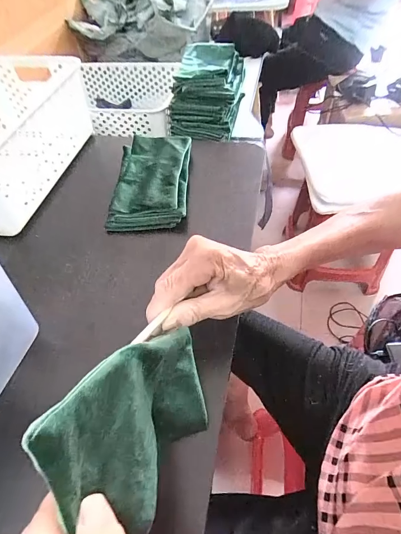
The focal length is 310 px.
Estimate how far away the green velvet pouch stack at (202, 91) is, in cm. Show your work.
Edges: (205, 42), (205, 140)
True span ~ 19.0 cm
Span in pixels = 140 - 42 = 98 px
Distance from the camera = focal length * true span / span in pixels = 310 * 19.0 / 98 = 60.1 cm
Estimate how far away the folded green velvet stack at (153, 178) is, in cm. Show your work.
Edges: (144, 135), (144, 231)
True span ~ 13.9 cm
Span in pixels = 231 - 135 = 96 px
Distance from the camera = focal length * true span / span in pixels = 310 * 13.9 / 96 = 44.9 cm
